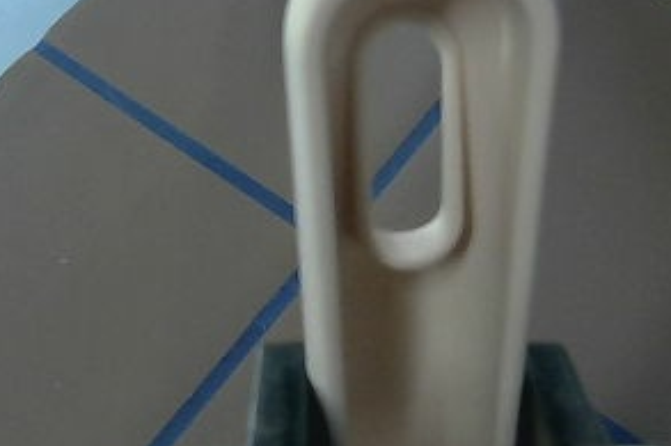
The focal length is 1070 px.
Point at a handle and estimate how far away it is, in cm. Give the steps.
Position in the image: (415, 309)
Endpoints: (303, 289), (527, 293)
Apparent span = √((527 - 303)² + (293 - 289)²) = 224 px
Actual span ≈ 3.1 cm
Depth = focal length × actual span / apparent span = 1070 × 3.1 / 224 = 14.8 cm
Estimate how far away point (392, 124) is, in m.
0.54
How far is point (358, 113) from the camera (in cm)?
13.9
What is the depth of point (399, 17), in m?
0.13
